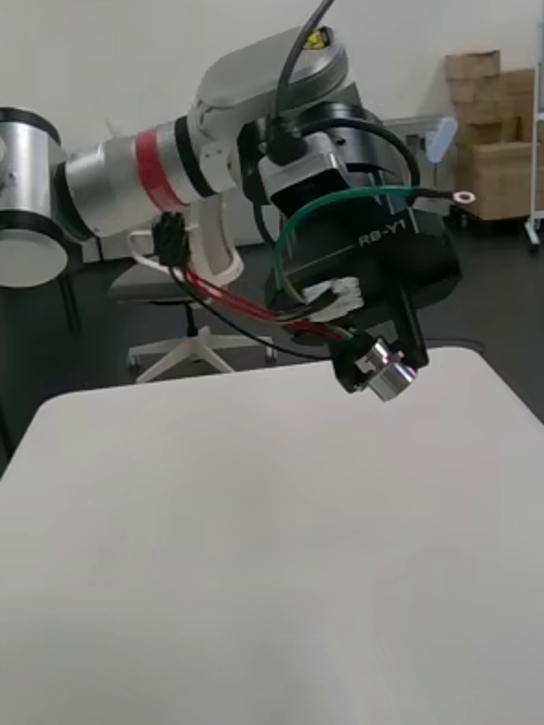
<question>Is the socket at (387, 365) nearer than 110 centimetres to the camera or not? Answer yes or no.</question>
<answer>Yes.</answer>
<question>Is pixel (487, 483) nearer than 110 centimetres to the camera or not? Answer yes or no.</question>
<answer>Yes.</answer>
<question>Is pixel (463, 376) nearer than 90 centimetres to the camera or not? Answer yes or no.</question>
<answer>No.</answer>
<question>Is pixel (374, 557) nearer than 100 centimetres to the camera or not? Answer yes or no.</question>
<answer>Yes.</answer>
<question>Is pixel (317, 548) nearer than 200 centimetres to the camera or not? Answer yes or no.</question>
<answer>Yes.</answer>
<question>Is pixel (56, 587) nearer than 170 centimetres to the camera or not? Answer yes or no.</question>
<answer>Yes.</answer>
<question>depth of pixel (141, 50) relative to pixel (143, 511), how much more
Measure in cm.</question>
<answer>373.1</answer>
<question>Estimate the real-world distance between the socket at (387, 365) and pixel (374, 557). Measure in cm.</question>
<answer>34.3</answer>
